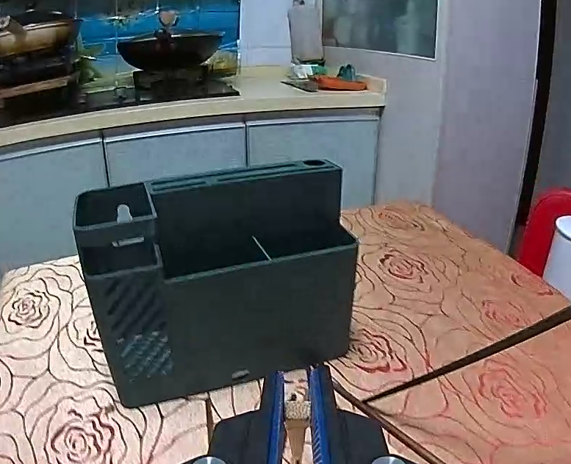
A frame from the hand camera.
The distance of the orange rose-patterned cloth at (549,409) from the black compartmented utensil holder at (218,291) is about 30 centimeters.
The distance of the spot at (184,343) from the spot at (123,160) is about 86 centimeters.
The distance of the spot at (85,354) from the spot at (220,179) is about 22 centimeters.
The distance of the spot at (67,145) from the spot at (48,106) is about 25 centimeters.
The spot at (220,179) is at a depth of 34 centimeters.
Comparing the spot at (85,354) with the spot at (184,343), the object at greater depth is the spot at (85,354).
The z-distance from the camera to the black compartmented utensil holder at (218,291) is 32 centimeters.
